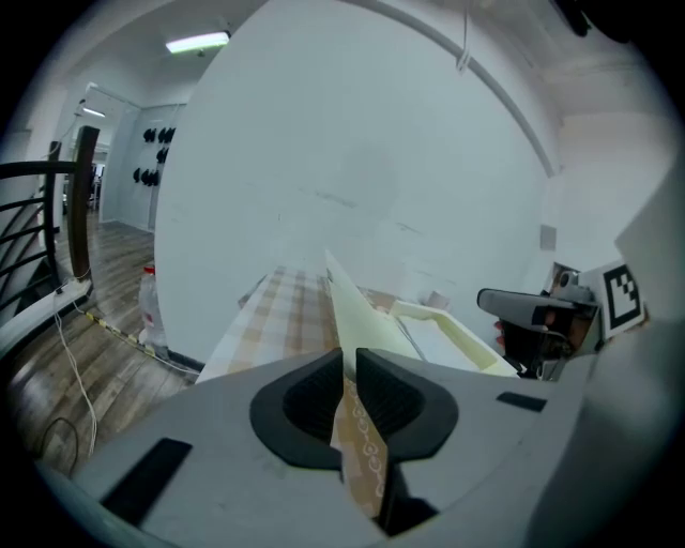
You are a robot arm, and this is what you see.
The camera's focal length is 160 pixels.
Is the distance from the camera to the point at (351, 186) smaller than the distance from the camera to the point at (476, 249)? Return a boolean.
True
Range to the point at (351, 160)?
49 cm
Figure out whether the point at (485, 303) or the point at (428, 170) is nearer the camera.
The point at (485, 303)
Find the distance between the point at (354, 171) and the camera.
51 cm
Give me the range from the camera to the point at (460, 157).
54 cm
